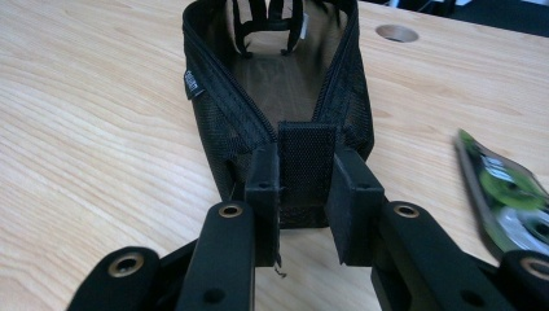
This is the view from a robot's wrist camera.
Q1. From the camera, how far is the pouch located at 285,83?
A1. about 9.5 in

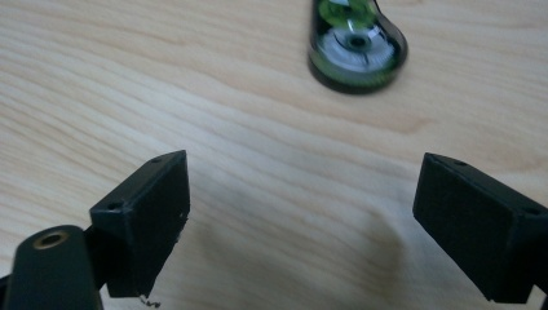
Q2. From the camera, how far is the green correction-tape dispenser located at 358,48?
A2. about 5.3 in

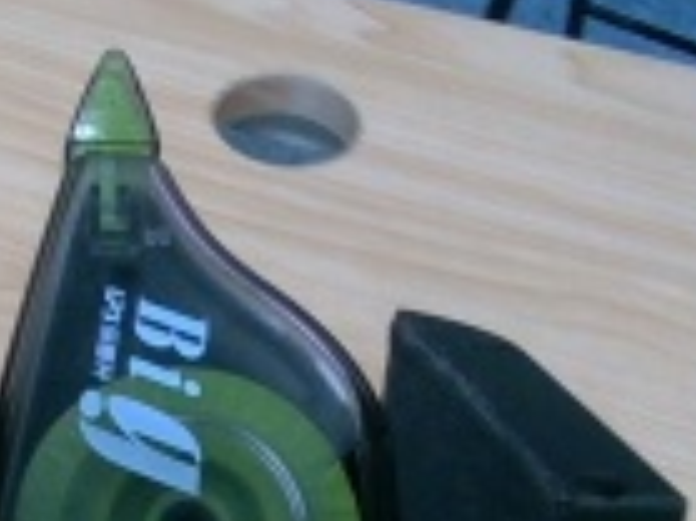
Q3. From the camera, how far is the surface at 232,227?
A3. about 13.4 in

